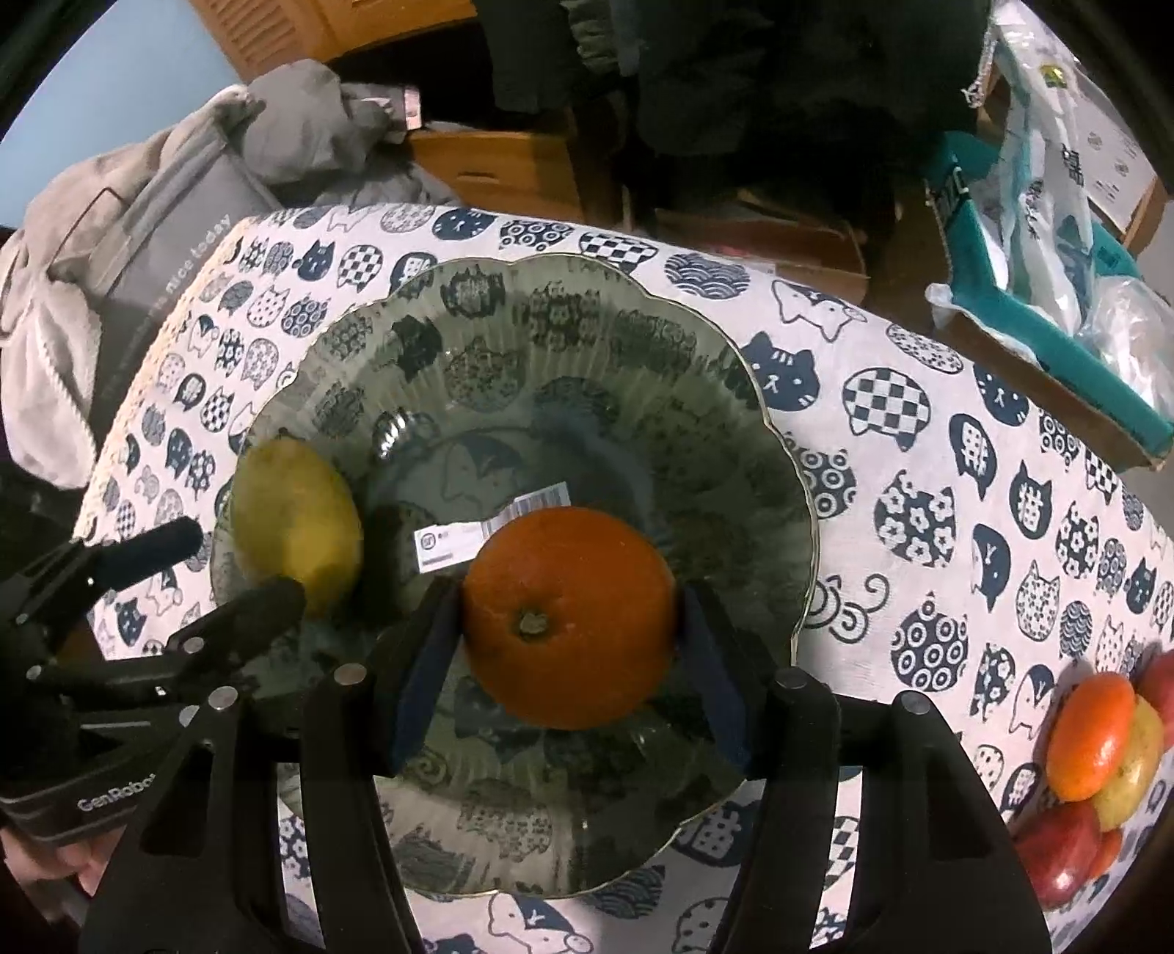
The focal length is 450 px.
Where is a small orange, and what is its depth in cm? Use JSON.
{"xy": [569, 597], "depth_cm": 9.9}
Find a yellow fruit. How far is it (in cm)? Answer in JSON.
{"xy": [295, 518], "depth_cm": 14.9}
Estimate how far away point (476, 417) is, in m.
0.212
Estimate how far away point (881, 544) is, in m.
0.135
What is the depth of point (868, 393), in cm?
15.7
